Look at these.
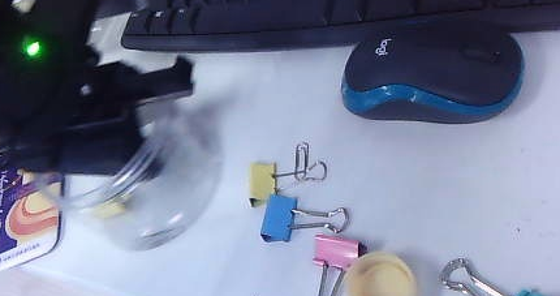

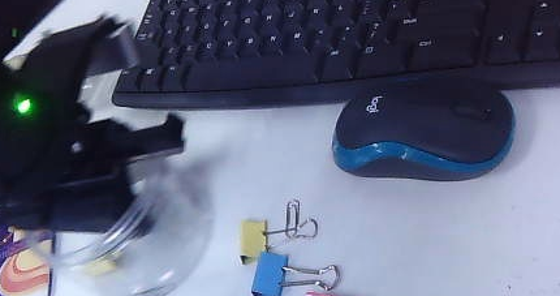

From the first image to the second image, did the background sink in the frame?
yes

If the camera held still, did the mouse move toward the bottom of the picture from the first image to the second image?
yes

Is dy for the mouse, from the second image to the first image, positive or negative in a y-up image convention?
positive

